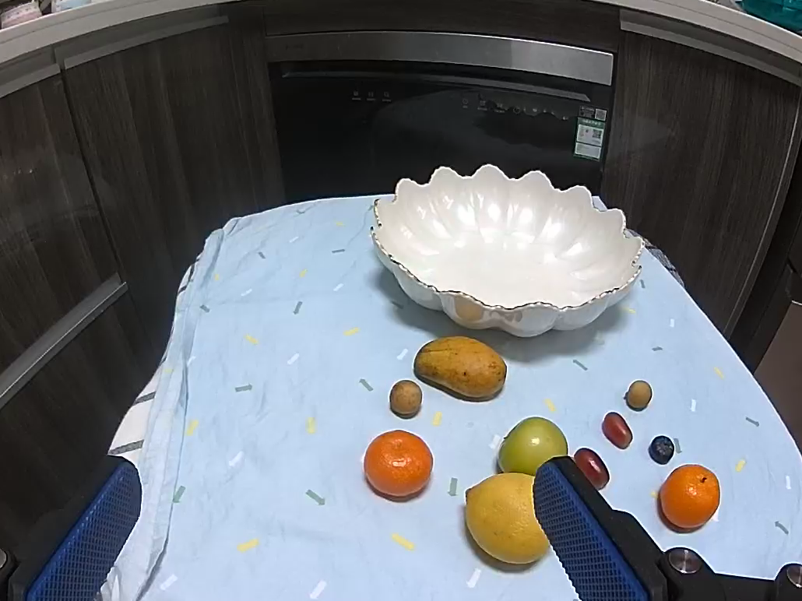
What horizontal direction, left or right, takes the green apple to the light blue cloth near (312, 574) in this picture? Left
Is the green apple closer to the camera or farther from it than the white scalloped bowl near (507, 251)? Closer
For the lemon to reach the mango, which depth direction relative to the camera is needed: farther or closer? Farther
